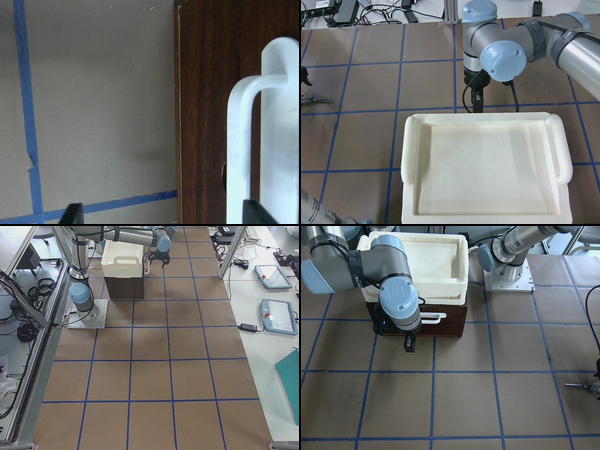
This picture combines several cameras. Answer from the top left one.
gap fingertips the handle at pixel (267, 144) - 7.5cm
